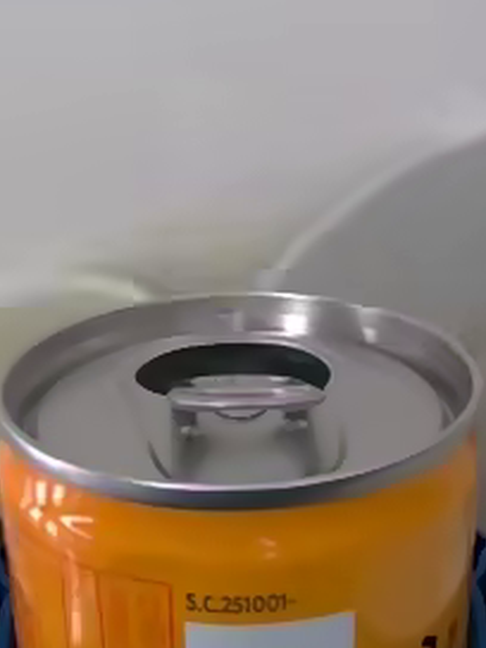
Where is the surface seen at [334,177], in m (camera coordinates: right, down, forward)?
(0.033, -0.053, 0.330)

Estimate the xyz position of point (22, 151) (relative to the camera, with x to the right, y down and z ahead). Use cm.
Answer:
(-8.0, -6.3, 33.7)

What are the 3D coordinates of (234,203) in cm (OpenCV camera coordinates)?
(-0.3, -4.5, 34.3)

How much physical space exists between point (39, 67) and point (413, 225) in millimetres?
138

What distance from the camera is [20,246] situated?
0.37m

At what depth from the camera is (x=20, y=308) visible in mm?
388

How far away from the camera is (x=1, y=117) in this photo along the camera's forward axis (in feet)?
1.08

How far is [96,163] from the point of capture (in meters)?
0.34

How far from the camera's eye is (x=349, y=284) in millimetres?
328

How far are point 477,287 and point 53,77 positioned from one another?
0.16 m

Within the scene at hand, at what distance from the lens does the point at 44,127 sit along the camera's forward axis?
1.080 feet

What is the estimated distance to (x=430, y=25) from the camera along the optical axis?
0.29 meters

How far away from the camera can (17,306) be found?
38.8 cm

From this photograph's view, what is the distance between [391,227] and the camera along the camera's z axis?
31.9 cm

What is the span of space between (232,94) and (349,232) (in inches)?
2.48
